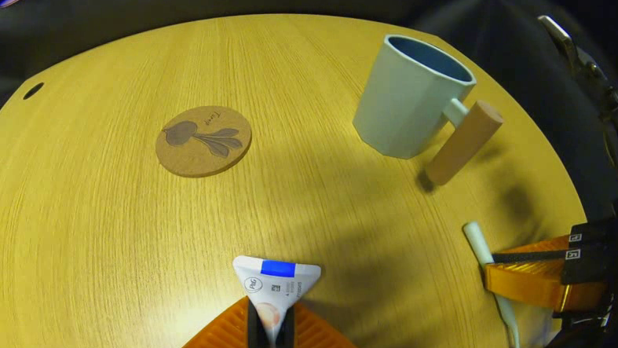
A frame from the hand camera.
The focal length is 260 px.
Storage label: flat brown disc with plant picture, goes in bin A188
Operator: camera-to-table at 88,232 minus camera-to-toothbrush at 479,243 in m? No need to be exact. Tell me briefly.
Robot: Something like -0.04 m.
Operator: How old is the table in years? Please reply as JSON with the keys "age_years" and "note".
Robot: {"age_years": null, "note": "The photo can't tell me how old the table is."}
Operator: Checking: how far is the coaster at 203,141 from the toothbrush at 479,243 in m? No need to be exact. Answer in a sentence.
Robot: That's roughly 0.25 m.
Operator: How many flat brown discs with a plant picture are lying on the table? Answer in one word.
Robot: One
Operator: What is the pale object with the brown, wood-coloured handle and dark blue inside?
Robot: It is a mug.
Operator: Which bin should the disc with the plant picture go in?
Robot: Bin A188
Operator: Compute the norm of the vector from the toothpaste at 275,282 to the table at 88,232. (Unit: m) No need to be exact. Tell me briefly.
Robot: Just about 0.15 m.
